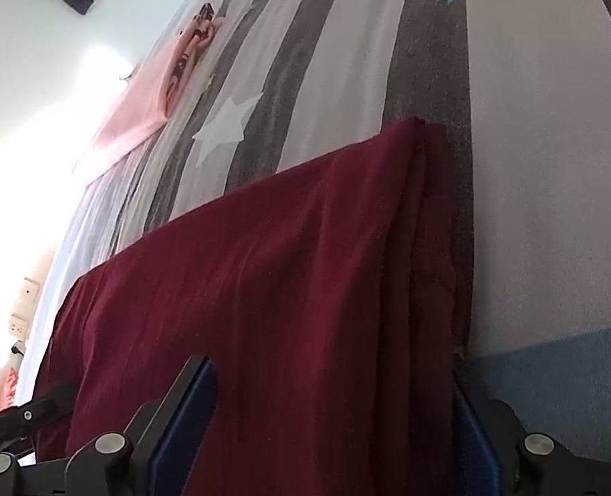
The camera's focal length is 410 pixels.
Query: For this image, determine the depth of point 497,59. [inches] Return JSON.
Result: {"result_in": 5.1}
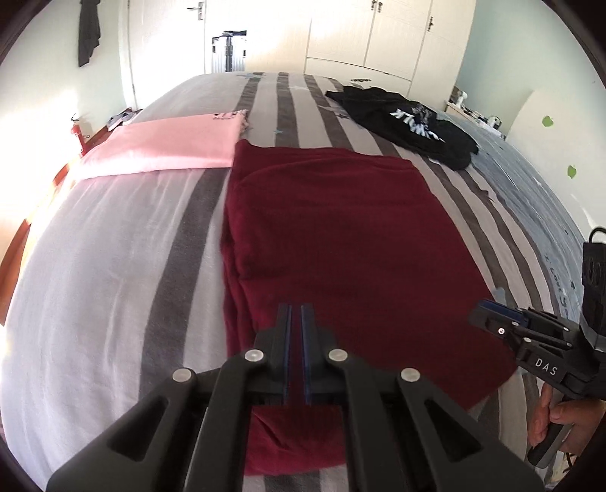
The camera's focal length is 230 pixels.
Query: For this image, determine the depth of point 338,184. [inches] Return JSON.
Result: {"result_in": 11.0}
